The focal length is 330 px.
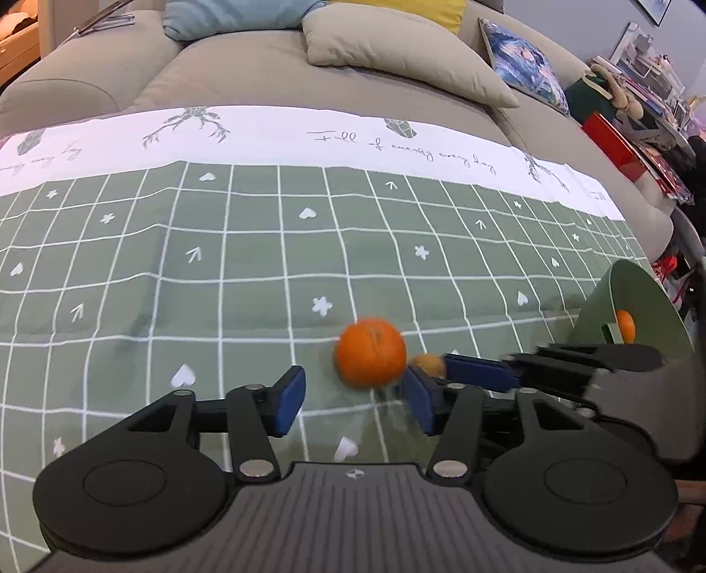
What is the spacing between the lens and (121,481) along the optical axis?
1.79 inches

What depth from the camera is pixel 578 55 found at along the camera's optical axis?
1019mm

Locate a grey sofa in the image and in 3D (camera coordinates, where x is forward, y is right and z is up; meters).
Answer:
[247, 74], at (0.442, -0.181, 0.371)

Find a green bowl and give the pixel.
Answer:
(639, 300)

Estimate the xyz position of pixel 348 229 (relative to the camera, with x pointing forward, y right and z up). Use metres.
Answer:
(0.285, -0.006, 0.057)

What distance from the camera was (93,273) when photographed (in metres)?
0.197

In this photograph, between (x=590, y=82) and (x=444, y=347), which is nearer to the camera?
(x=444, y=347)

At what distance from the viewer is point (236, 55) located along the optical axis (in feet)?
1.596

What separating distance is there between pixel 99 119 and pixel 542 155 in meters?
0.807

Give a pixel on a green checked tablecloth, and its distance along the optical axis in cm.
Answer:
(247, 273), 23.4 cm

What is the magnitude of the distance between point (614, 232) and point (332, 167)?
534mm

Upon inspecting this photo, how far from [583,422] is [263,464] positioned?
78 millimetres

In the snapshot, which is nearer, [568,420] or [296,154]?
[568,420]

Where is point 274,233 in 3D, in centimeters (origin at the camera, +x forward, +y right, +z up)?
(26.3, -6.7, 5.1)

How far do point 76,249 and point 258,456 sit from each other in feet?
0.881

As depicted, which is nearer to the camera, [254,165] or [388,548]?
[388,548]

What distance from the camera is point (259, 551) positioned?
0.124 feet

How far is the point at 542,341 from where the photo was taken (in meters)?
0.269

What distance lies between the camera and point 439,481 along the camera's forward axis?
0.182 feet

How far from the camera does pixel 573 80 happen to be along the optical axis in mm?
950
